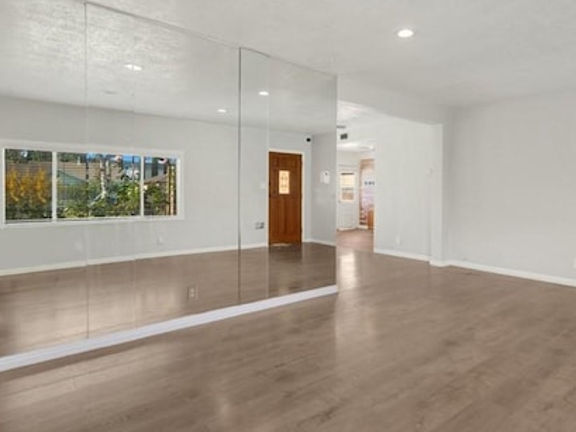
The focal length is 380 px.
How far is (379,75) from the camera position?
459cm

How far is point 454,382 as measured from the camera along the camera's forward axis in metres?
2.55

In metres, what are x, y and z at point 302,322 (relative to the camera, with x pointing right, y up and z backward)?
(0.17, -1.04, -3.83)

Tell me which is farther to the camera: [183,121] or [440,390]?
[183,121]

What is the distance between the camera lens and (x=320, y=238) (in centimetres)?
588

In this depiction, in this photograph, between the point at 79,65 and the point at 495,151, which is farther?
the point at 495,151

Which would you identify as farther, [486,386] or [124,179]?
[124,179]

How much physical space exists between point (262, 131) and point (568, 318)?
3862mm

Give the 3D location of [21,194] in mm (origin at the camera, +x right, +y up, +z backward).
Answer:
(-2122, 188, -3401)

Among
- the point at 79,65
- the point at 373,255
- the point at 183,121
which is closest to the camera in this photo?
the point at 79,65

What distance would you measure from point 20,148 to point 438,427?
3.68 metres

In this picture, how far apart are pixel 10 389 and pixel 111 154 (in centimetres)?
189

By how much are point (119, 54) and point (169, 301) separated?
7.86ft

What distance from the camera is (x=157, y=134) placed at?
4.05m

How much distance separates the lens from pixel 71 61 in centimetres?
349

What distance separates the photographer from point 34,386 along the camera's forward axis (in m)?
2.86

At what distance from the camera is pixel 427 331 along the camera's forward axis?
11.4 feet

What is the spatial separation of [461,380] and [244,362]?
1581 mm

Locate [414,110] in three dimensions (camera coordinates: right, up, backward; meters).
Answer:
(2.01, 1.67, -5.69)

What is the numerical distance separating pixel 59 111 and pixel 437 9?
3288 mm

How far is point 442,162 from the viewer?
623 centimetres

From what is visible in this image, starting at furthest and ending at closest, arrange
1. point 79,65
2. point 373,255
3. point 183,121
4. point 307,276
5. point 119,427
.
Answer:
point 373,255, point 307,276, point 183,121, point 79,65, point 119,427

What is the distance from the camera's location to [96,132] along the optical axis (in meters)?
3.58
